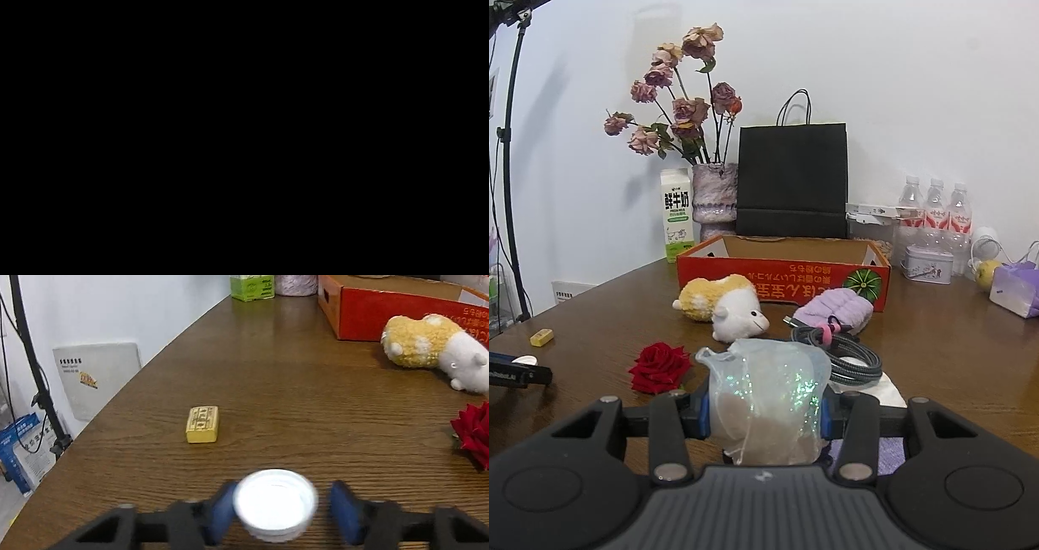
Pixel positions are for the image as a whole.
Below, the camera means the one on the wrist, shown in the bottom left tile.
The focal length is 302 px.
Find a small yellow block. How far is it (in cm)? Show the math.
Location: (202, 424)
Opposite edges: (186, 424), (219, 424)
Span in the image = 219 - 186 = 33 px
Physical span ≈ 2.4 cm
Distance = focal length · physical span / span in the image = 302 · 2.4 / 33 = 22.0 cm
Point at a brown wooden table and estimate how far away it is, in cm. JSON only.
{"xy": [287, 388], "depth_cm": 27.8}
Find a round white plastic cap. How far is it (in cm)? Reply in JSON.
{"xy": [275, 505], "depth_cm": 13.4}
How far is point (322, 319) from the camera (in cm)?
46.6
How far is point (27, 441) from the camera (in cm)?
89.7
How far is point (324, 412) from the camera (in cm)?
24.4
